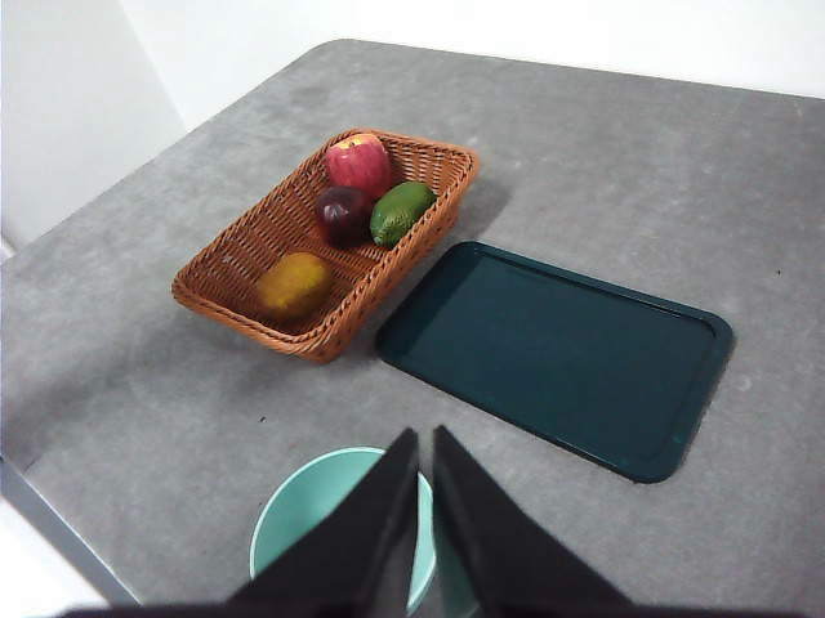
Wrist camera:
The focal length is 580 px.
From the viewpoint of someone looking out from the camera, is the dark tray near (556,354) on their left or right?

Right

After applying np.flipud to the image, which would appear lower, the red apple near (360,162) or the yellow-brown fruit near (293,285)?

The red apple

